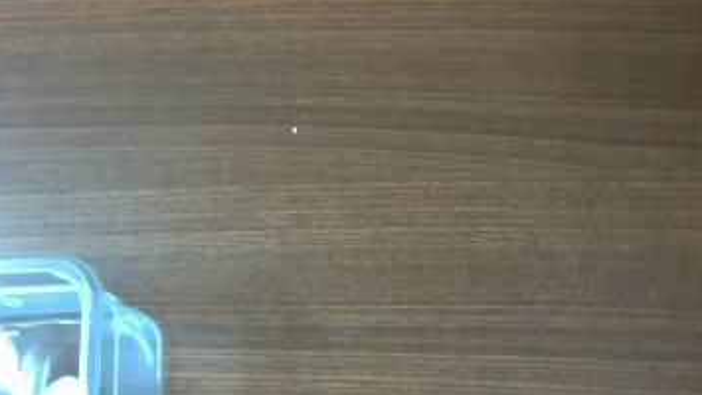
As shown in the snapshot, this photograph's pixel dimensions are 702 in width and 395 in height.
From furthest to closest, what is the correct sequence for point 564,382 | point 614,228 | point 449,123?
point 449,123 > point 614,228 > point 564,382

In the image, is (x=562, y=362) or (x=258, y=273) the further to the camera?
(x=258, y=273)

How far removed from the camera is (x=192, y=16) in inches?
16.28

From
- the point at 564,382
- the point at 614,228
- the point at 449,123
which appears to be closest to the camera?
the point at 564,382

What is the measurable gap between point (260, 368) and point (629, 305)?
20.2 centimetres

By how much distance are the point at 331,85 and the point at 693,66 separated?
21.7cm

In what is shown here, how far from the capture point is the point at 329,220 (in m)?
0.36

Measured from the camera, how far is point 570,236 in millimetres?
350

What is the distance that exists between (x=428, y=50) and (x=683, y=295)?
0.20m

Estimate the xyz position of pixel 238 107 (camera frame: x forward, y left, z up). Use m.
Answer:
(0.391, 0.067, 0.054)

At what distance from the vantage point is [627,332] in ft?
1.09

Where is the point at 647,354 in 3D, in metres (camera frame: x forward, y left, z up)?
(0.327, -0.157, -0.083)

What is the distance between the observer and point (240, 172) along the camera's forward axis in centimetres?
37.9

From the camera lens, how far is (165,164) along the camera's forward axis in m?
0.38

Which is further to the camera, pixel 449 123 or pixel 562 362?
pixel 449 123

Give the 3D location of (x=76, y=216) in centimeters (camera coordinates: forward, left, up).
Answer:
(38.0, 15.9, -1.1)

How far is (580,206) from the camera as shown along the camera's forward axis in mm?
354

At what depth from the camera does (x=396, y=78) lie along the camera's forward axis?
0.39 metres

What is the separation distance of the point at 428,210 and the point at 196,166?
0.14 meters

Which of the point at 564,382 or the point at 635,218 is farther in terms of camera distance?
the point at 635,218

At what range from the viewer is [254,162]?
1.246 ft

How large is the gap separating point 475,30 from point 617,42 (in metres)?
0.09

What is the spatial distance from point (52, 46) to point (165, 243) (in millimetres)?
154
